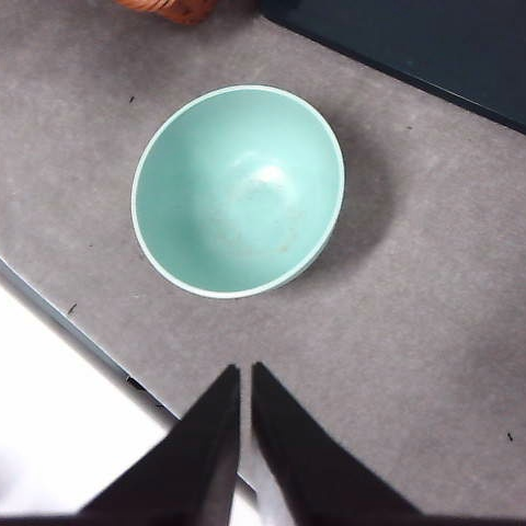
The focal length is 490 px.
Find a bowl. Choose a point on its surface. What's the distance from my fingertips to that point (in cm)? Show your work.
Where the fingertips would meet: at (247, 380), depth: about 12.3 cm
Bowl: at (238, 186), depth: about 31.9 cm
Ahead = object depth - fingertip depth = 31.9 - 12.3 = 19.6 cm
Right of the fingertips: about -0.4 cm
Down from the fingertips: about -7.8 cm
Straight-line distance = sqrt(ahead^2 + right^2 + down^2) = sqrt(19.6^2 + (-0.4)^2 + (-7.8)^2) = 21.1 cm
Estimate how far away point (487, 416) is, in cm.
25.5
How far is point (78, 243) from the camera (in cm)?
35.1
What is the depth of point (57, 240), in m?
0.357
